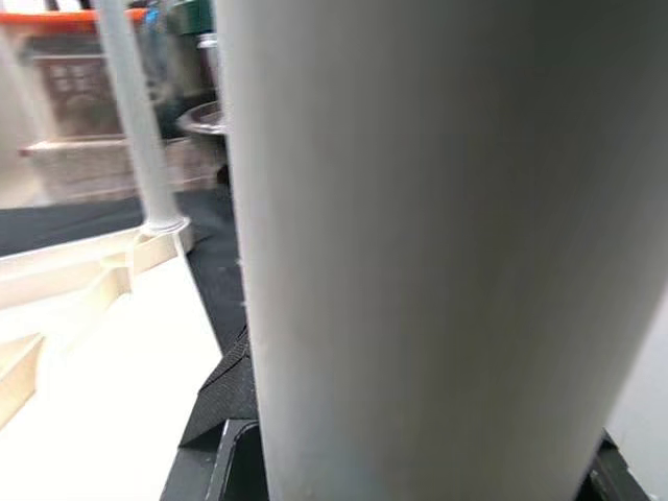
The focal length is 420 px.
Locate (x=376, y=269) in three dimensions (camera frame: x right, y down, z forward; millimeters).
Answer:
(5, 3, 47)

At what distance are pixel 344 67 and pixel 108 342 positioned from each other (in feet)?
1.080

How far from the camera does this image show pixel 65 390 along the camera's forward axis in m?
0.274

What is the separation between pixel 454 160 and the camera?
0.041 meters

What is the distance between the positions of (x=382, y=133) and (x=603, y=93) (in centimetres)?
2.1

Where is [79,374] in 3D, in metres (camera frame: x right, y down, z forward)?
(-0.171, 0.088, 0.285)

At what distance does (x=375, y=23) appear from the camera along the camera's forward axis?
3.8 centimetres

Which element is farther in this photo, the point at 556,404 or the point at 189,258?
the point at 189,258

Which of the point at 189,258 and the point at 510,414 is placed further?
the point at 189,258

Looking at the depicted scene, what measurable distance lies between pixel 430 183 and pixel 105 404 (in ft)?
0.946

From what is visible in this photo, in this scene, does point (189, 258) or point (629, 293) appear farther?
point (189, 258)

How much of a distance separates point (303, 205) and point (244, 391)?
0.034 metres

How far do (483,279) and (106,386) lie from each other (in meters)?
0.296

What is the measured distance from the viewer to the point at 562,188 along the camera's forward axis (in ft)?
0.136

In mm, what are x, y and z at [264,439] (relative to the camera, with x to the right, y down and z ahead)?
(-10, 29, 62)

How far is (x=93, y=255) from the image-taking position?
41.6 cm

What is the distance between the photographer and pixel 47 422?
0.255 metres

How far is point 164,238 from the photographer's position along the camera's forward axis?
0.412 meters

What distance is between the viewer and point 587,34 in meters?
0.036

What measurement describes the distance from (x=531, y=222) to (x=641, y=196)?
12 millimetres

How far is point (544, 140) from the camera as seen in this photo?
40 mm
